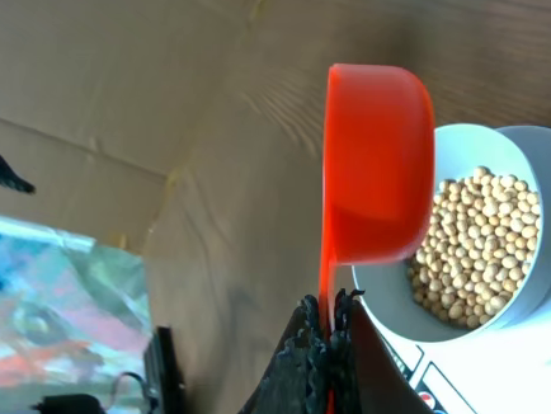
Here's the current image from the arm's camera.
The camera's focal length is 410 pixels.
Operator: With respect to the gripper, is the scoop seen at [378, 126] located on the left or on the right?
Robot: right
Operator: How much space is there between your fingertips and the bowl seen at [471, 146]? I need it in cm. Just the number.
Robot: 17.6
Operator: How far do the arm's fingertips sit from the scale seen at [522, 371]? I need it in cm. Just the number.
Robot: 17.6
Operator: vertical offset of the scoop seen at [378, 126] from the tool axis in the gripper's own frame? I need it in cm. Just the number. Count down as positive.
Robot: -4.3
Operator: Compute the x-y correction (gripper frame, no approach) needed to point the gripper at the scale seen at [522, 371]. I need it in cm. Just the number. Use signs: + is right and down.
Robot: (10.9, 10.8)
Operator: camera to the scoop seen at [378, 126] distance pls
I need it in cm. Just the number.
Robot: 10.3
